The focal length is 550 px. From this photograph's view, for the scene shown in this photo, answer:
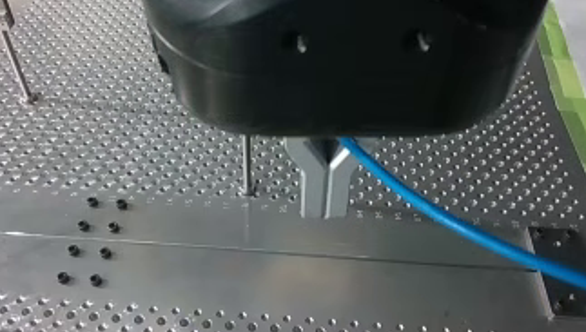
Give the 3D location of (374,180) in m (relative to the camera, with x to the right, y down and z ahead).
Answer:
(0.090, 0.016, 0.610)

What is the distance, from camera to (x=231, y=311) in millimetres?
494

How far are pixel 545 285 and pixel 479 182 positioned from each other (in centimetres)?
13.5

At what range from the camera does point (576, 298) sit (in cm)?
51.5

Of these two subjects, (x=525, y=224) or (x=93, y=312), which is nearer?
(x=93, y=312)

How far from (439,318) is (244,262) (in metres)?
0.187

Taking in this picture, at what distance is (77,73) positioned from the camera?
0.712 meters

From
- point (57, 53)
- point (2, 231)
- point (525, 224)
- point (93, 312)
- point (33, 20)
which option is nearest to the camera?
point (93, 312)

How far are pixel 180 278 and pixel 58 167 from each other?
20.2 cm

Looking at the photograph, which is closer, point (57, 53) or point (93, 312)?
point (93, 312)

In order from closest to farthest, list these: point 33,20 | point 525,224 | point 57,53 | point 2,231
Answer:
1. point 2,231
2. point 525,224
3. point 57,53
4. point 33,20

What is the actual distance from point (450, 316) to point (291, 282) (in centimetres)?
14.7

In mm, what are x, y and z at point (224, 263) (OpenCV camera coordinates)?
(-66, 94, 527)

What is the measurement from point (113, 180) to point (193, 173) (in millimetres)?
85

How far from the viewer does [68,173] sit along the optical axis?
1.955 feet

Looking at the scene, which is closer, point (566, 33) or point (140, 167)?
point (140, 167)

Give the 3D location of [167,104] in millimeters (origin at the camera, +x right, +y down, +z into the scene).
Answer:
(-155, -76, 680)

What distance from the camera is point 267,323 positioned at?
1.597 feet

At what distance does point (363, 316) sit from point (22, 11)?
2.156 ft

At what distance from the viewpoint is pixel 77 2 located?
0.824 meters

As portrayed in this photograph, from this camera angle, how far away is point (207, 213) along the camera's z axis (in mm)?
567

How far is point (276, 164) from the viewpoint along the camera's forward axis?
0.620m

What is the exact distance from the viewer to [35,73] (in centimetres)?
70.8
